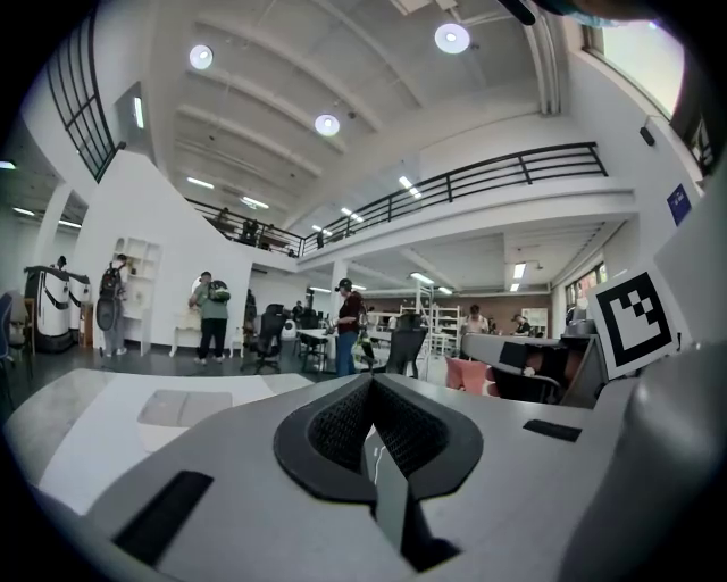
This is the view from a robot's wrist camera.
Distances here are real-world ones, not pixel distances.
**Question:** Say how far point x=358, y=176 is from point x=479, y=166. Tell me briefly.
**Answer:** It comes to 3.23 m.

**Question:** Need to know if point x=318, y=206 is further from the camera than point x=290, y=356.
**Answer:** Yes

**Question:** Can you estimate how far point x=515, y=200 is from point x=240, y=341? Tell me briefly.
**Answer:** Around 5.13 m, point to point.

